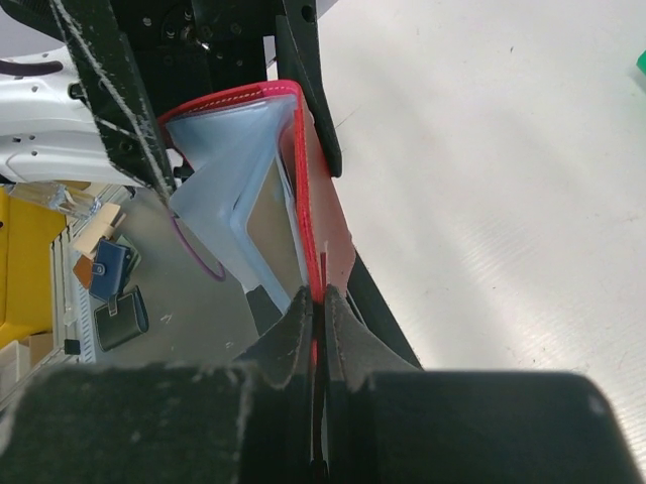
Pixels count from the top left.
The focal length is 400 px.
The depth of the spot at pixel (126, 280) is 66.8 cm.
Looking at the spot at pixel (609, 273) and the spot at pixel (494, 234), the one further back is the spot at pixel (494, 234).
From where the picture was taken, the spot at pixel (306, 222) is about 14.1 cm away.
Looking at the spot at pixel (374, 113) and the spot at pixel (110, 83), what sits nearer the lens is the spot at pixel (110, 83).
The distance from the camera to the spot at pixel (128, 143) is 17.2 cm.
